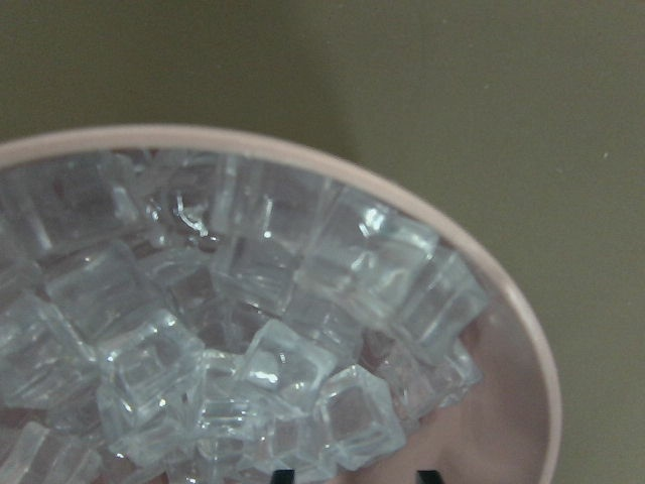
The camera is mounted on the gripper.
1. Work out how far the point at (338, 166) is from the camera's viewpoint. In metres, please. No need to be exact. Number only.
0.18
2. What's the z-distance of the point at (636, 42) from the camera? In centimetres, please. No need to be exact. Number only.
18
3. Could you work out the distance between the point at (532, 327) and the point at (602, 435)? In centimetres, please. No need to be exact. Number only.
10
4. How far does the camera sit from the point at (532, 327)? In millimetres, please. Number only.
225
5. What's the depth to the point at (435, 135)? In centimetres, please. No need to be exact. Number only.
18
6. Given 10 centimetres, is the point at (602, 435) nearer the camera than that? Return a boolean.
False
